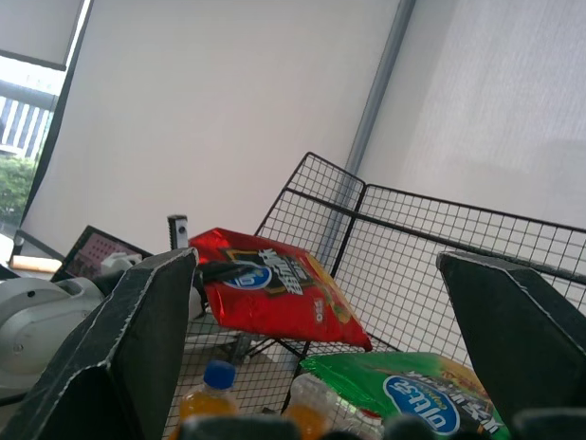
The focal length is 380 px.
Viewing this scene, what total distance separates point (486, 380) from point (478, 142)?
2.354ft

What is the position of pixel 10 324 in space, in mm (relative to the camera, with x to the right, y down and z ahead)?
(-183, 68, 242)

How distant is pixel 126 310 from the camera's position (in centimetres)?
6.7

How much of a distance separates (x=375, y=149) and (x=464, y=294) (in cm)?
78.1

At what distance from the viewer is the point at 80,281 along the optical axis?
0.937 ft

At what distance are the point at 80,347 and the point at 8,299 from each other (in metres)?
0.239

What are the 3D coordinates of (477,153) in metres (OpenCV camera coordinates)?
(0.344, -0.125, 0.704)

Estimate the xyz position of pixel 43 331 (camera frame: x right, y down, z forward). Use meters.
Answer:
(-0.167, 0.075, 0.251)

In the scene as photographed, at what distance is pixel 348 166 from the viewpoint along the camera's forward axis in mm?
867

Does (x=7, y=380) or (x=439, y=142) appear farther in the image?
(x=439, y=142)

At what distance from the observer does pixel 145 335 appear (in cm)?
6.9

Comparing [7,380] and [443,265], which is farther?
[7,380]

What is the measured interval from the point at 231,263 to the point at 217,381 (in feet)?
0.360

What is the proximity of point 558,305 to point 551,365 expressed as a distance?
0.010m

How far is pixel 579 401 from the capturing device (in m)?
0.060

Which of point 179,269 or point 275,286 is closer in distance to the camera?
point 179,269

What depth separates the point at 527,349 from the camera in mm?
70

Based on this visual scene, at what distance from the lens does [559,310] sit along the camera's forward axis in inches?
2.62

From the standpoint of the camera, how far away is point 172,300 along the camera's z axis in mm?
84

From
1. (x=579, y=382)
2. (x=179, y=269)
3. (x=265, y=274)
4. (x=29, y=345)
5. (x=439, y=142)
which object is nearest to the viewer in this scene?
(x=579, y=382)

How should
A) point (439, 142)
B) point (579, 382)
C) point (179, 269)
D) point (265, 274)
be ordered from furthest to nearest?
1. point (439, 142)
2. point (265, 274)
3. point (179, 269)
4. point (579, 382)

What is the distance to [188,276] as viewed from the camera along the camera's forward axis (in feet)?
0.316

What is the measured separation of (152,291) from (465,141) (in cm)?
76.1
